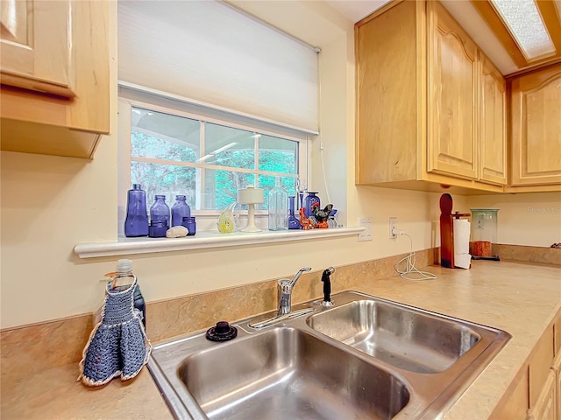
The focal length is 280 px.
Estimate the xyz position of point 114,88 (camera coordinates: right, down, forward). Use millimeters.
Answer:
(-462, -338, 771)

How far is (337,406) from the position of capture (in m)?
0.76

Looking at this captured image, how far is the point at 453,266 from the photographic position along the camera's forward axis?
178cm

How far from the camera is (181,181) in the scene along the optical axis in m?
1.11

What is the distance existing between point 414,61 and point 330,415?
1349mm

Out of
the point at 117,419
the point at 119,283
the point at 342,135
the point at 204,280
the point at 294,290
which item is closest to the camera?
the point at 117,419

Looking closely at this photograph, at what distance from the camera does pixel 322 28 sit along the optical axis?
1.33 m

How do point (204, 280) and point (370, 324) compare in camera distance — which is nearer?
point (204, 280)

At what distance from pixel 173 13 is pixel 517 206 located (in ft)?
8.36

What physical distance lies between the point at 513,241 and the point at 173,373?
2497mm

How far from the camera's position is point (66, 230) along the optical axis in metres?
0.68

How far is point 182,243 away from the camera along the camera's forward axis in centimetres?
82

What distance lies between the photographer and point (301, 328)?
35.6 inches

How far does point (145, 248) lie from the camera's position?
2.50 feet

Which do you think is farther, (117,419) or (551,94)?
(551,94)

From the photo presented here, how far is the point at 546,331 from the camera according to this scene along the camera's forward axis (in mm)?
905

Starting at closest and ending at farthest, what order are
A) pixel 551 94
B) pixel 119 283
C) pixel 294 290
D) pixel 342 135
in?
pixel 119 283 < pixel 294 290 < pixel 342 135 < pixel 551 94

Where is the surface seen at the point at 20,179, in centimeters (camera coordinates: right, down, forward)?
(-59, -7, 63)

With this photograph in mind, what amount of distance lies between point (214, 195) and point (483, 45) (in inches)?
66.6

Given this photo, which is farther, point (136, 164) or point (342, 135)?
point (342, 135)

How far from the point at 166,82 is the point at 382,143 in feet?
3.16

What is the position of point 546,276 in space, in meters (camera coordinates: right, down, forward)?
(1.50, 0.37, 1.57)

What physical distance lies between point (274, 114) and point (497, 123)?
1.47m
